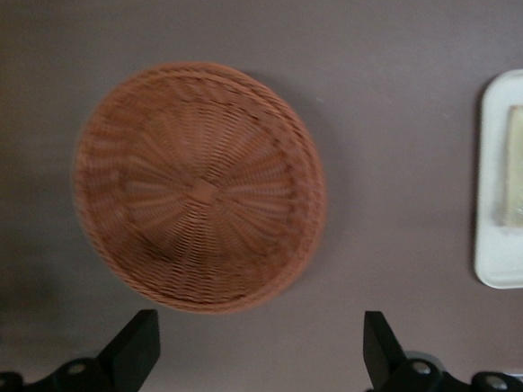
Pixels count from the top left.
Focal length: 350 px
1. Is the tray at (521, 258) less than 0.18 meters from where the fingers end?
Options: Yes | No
No
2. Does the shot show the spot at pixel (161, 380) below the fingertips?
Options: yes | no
yes
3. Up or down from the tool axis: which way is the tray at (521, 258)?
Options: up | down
down
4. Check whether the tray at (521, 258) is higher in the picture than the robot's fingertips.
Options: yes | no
yes
